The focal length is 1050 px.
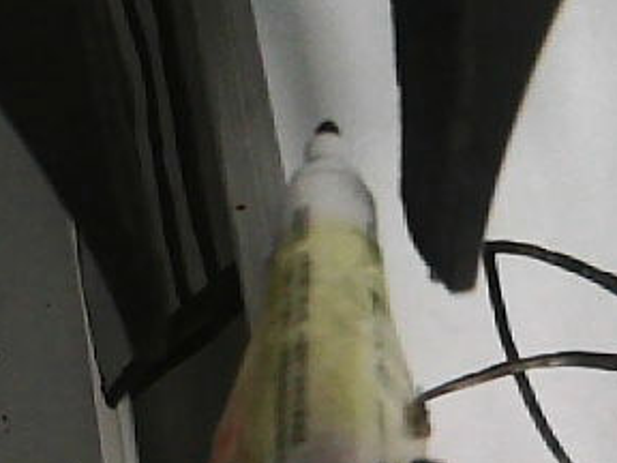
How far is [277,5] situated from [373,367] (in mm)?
239

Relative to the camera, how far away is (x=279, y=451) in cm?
10.7

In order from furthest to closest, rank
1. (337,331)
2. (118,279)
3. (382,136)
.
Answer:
(382,136) → (118,279) → (337,331)

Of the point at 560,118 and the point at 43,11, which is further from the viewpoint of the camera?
the point at 560,118

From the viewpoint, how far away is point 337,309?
0.127m

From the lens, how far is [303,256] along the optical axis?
5.43 inches

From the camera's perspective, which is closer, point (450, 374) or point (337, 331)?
point (337, 331)

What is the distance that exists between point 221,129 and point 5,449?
0.846 metres

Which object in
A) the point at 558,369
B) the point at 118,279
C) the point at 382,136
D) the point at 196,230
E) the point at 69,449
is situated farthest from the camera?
the point at 69,449

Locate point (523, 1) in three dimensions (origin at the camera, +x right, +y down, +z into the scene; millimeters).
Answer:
(31, -33, 151)

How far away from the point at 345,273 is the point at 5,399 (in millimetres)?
1039

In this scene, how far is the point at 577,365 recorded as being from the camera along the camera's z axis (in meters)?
0.273

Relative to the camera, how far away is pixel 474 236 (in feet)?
0.537

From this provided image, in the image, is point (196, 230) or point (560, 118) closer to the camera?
point (560, 118)

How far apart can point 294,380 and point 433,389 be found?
18.1cm

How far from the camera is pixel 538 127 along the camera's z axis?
0.290 metres

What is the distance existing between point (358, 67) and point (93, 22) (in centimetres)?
19.7

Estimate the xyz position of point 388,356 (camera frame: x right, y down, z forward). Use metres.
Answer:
(0.010, 0.015, 0.126)

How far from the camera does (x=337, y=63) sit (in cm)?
32.6

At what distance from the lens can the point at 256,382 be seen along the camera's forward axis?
121 mm

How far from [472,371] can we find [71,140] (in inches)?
6.82

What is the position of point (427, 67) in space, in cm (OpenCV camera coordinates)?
(1.8, -2.5, 16.1)

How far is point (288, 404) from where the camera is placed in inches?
4.46
